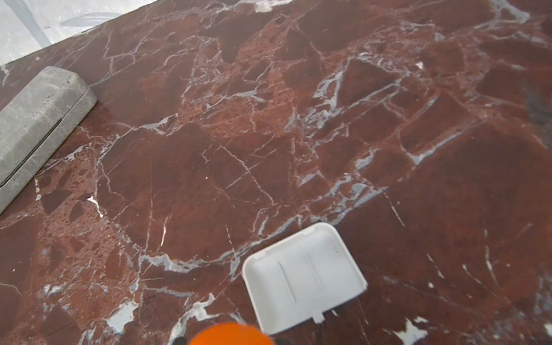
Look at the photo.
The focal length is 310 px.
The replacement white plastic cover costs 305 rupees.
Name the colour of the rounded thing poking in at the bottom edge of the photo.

Orange

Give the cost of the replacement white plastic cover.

The replacement white plastic cover costs 305 rupees.

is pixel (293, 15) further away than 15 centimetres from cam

Yes.

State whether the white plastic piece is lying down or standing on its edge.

Lying down

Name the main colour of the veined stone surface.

Reddish brown

